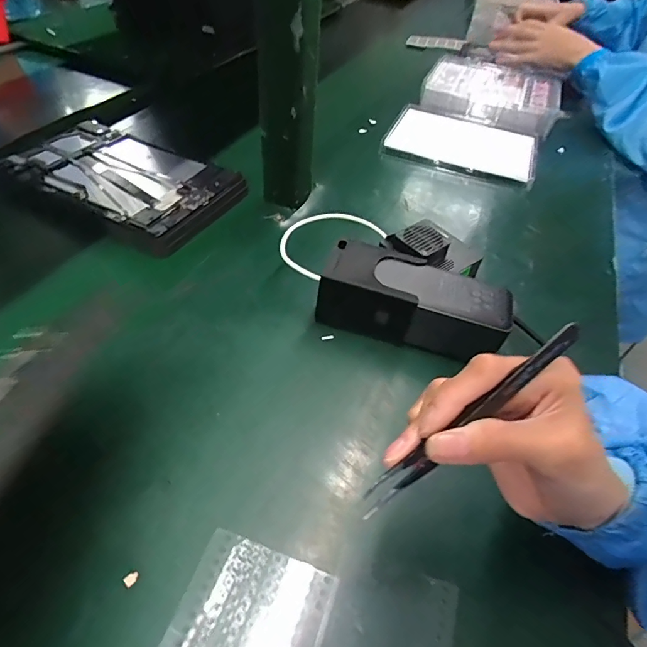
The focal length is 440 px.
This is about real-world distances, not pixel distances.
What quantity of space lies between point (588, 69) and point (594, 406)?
0.681m

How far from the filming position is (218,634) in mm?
237

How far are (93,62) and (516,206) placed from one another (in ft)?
2.429

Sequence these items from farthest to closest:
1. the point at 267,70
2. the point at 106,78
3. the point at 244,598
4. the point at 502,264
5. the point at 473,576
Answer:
the point at 106,78, the point at 502,264, the point at 267,70, the point at 473,576, the point at 244,598

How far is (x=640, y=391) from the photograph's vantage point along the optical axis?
259mm

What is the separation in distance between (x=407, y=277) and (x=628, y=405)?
0.175m

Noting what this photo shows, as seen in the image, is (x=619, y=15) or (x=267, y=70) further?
(x=619, y=15)

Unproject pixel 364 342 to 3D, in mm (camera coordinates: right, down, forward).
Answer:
(36, 16, 387)

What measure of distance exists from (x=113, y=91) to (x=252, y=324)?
0.633 meters

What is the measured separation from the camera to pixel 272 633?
240mm

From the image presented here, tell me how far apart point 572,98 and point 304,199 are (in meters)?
0.510

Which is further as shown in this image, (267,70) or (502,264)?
(502,264)

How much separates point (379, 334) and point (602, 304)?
0.223m

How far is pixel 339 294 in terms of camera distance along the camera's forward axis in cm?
36.3

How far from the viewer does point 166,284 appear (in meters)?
0.418

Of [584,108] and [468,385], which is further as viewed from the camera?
[584,108]

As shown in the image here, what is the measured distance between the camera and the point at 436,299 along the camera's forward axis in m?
0.351

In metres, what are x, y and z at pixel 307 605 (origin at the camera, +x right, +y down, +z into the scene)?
(-0.009, 0.160, 0.249)

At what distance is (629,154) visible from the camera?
646mm

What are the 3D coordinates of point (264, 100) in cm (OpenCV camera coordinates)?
(-5.7, -21.7, 42.9)

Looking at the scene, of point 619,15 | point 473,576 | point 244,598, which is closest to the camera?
point 244,598

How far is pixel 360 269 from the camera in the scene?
0.364 metres

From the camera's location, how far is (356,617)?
24.7 centimetres
